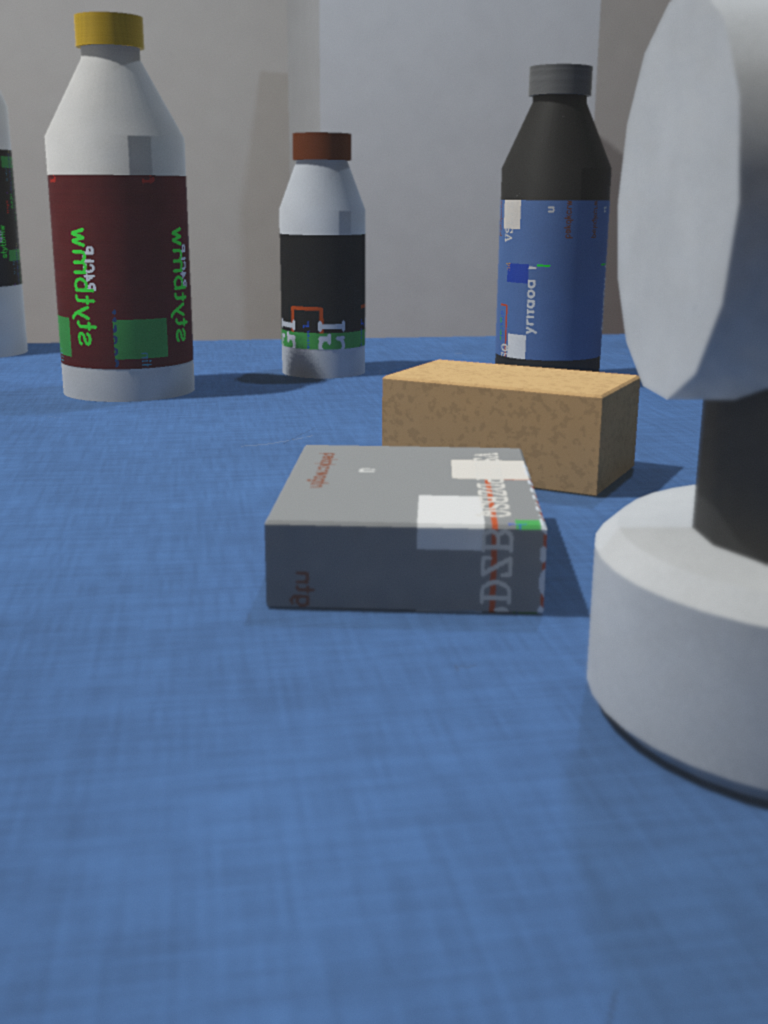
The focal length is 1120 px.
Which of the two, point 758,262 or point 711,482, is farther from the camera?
point 711,482

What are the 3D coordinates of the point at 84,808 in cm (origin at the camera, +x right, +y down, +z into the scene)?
(-4.8, 4.7, 17.7)

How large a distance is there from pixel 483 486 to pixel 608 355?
1.338 ft

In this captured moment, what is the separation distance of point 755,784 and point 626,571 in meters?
0.040

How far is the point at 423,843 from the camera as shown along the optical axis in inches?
6.63

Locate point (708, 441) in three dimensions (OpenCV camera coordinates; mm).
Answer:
(57, -12, 198)

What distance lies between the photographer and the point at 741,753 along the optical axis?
177 millimetres

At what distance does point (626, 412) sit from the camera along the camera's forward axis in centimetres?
37.8

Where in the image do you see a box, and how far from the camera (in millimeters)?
[407,531], 255 millimeters

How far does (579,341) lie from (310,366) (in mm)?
138

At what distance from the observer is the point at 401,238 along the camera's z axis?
6.500ft

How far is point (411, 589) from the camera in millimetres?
259

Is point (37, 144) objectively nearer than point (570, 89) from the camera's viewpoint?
No

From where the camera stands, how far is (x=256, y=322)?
3.130 m

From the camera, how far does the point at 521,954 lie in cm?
14.4

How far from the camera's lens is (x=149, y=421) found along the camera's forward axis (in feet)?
1.547

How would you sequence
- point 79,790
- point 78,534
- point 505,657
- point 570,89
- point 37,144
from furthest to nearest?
point 37,144 → point 570,89 → point 78,534 → point 505,657 → point 79,790

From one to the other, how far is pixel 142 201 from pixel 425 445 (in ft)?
0.657
